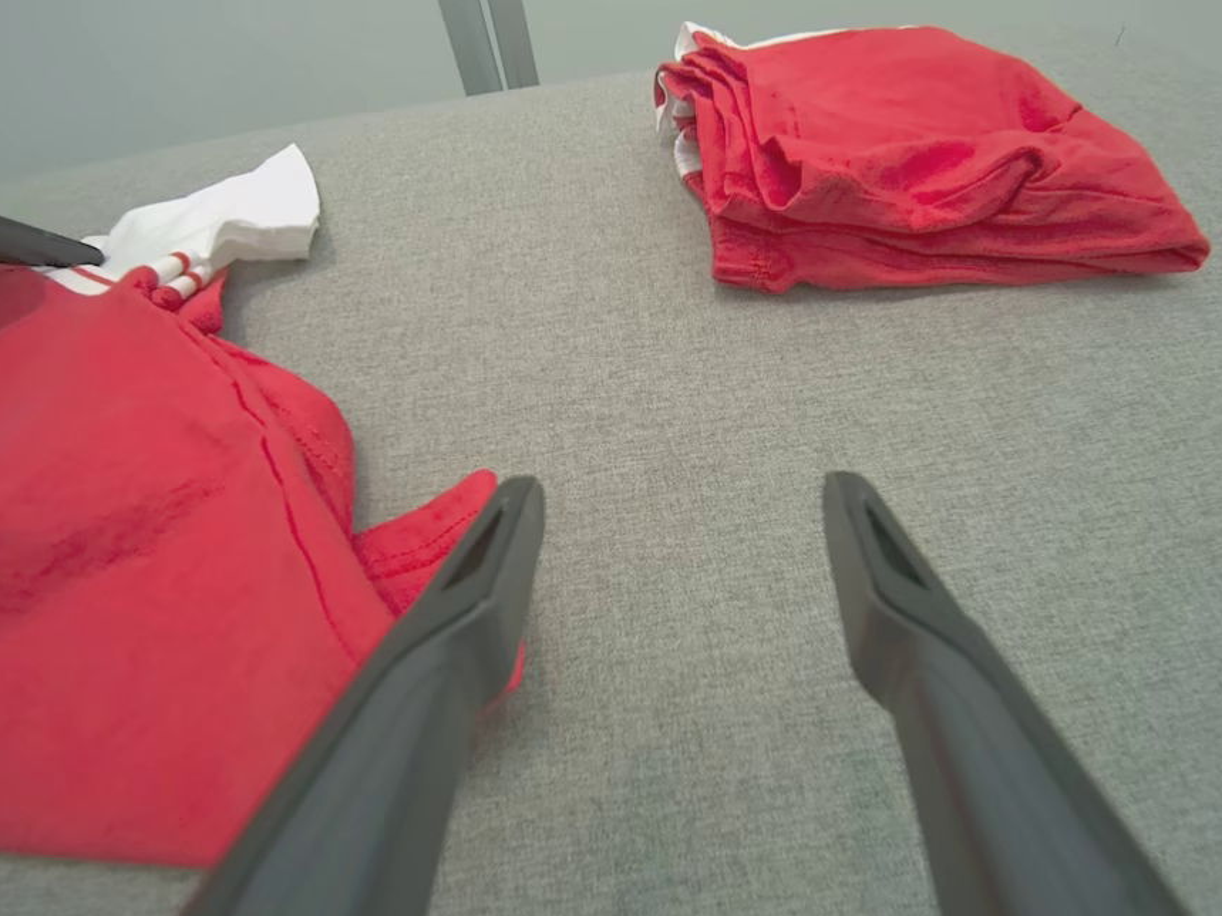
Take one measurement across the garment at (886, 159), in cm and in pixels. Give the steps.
Real size ≈ 17.0 cm
Opposite edges: (675, 157), (1152, 162)
Apparent size = √((1152 − 675)² + (162 − 157)²) = 477 px
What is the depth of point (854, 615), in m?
0.087
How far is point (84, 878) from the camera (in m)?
0.152
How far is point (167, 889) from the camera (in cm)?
15.0
